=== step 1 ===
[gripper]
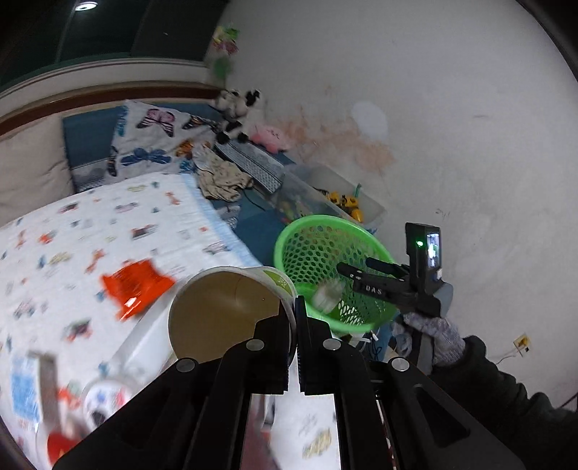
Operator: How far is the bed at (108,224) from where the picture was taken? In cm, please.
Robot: Around 31.1 cm
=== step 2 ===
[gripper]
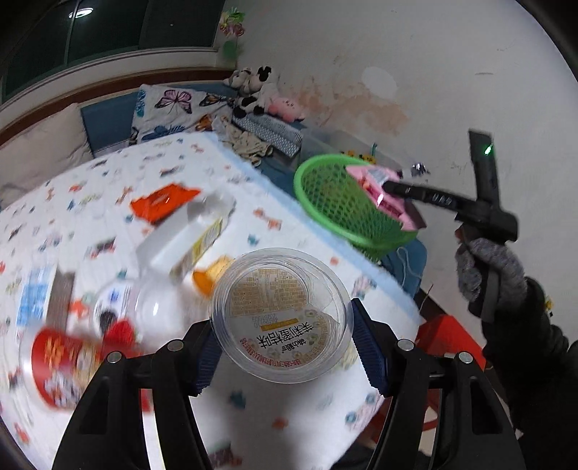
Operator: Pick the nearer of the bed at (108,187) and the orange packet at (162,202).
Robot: The orange packet
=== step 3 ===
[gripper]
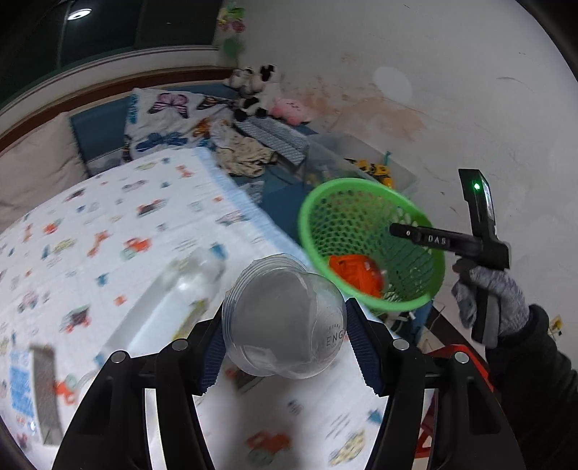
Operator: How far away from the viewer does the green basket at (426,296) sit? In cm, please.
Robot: Around 27.6 cm
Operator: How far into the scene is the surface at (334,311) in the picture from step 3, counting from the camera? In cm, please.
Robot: Around 10.8 cm
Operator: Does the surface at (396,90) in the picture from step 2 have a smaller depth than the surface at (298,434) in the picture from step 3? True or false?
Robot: False
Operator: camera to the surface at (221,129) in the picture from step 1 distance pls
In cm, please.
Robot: Around 114.8 cm
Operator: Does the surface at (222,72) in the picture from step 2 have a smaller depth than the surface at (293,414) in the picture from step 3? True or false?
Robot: False
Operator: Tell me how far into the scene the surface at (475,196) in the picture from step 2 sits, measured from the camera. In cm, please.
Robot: Around 69.3 cm
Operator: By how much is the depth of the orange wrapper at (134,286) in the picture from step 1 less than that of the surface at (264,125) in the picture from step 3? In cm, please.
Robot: 83.0 cm
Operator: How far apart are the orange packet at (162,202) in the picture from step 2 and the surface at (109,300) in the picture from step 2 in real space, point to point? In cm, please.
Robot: Around 13.9 cm
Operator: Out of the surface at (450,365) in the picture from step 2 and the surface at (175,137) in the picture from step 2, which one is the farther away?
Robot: The surface at (175,137) in the picture from step 2
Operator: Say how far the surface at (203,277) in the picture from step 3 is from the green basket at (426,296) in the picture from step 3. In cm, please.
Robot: Around 30.9 cm
